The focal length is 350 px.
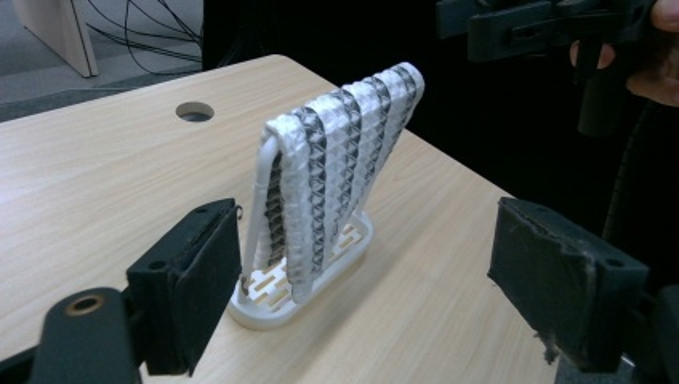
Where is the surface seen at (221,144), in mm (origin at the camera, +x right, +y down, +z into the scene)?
(-149, -60, 439)

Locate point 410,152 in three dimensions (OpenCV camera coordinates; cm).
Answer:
(10.8, -6.0, 52.8)

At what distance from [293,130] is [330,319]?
204mm

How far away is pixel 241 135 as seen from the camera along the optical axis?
460mm

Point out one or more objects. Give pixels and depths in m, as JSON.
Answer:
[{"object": "towel", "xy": [345, 168], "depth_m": 0.215}]

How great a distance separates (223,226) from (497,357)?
332mm

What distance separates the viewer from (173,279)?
0.063 metres

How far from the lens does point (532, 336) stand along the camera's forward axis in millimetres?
349

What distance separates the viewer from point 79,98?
133.8 centimetres

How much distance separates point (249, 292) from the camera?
29.7 cm

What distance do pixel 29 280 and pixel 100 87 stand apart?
1457 millimetres

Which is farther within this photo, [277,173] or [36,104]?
[36,104]

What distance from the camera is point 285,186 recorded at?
0.585 ft

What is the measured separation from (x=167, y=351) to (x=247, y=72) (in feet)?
1.895

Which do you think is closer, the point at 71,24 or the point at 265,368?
the point at 265,368

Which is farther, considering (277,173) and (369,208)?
(369,208)

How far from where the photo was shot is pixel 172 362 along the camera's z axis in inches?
2.60

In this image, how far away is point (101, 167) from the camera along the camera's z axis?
367mm
